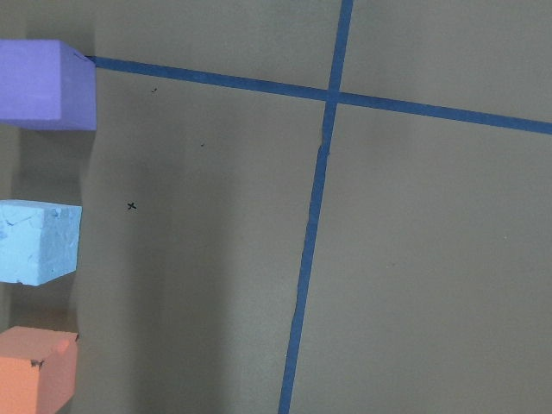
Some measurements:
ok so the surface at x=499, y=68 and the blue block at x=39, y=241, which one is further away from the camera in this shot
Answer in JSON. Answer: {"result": "surface at x=499, y=68"}
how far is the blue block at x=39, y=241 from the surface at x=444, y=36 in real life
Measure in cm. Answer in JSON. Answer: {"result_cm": 38.0}
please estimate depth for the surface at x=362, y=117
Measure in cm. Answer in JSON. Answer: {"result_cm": 36.0}
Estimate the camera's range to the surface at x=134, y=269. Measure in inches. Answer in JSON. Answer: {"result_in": 14.4}
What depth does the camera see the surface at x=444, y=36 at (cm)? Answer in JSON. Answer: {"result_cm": 35.7}
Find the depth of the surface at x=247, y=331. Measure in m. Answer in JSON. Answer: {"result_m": 0.369}
